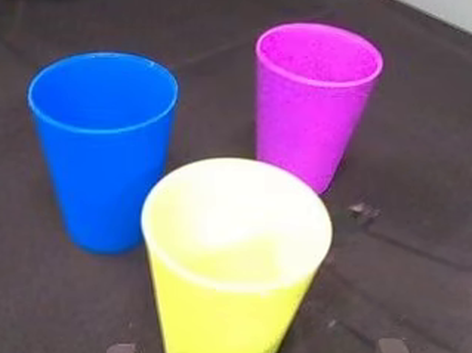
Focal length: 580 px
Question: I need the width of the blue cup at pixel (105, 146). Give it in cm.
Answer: 5.3 cm

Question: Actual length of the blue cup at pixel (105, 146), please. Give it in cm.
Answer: 9.6 cm

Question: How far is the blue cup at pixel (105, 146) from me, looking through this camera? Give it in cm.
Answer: 23.3 cm

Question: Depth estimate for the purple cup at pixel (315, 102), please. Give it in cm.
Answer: 28.0 cm

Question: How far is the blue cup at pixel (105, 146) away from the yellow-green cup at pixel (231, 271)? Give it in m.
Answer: 0.072 m

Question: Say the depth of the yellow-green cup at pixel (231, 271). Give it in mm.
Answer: 239 mm

